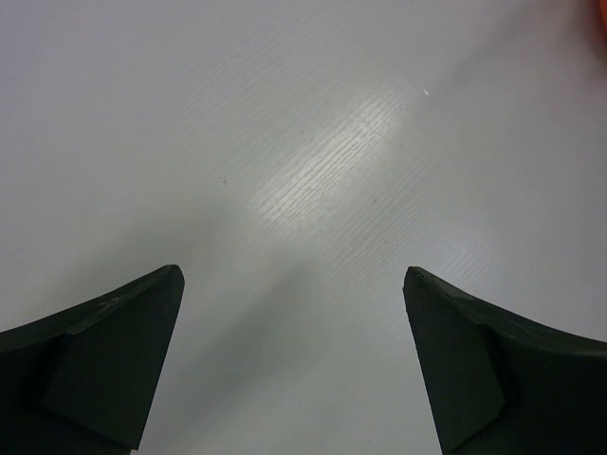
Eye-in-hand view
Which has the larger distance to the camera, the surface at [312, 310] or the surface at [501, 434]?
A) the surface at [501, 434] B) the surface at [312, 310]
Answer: B) the surface at [312, 310]
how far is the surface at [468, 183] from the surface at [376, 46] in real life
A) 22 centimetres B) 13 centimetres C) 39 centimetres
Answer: B) 13 centimetres
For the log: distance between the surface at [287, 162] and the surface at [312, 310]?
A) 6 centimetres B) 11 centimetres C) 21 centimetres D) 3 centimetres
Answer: B) 11 centimetres
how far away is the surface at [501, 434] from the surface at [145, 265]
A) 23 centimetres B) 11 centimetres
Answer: A) 23 centimetres
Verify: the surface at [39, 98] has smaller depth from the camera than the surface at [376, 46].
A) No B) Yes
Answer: B) Yes
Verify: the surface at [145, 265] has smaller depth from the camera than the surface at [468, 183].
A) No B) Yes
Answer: B) Yes
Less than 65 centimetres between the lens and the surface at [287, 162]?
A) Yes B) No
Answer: A) Yes
